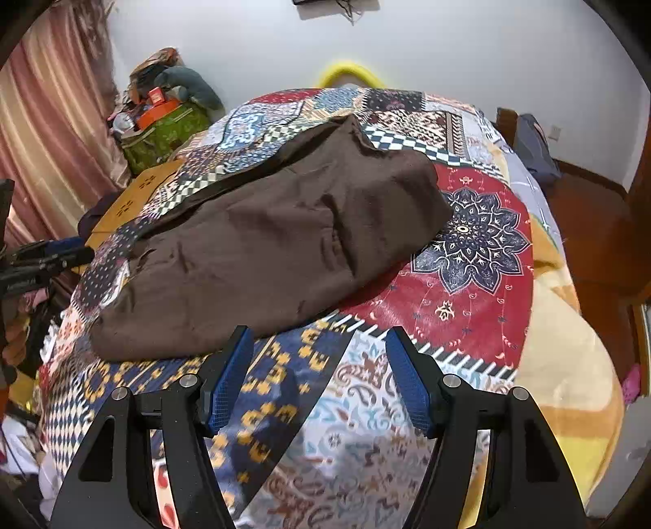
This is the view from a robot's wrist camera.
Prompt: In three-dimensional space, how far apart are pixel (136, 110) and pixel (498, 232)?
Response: Best guess: 2030 mm.

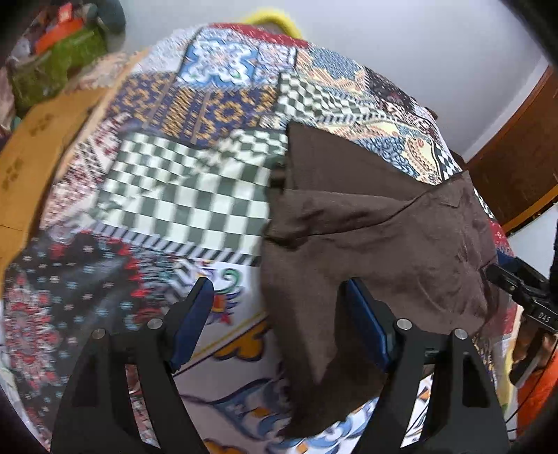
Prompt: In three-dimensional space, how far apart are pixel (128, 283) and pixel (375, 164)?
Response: Best guess: 216 mm.

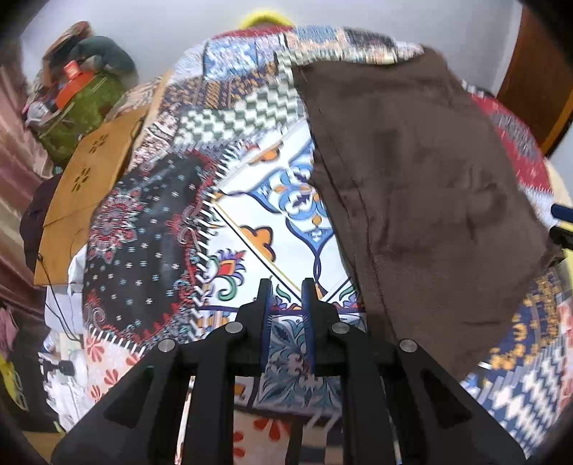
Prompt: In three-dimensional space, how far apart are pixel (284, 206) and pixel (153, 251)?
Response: Best guess: 140 mm.

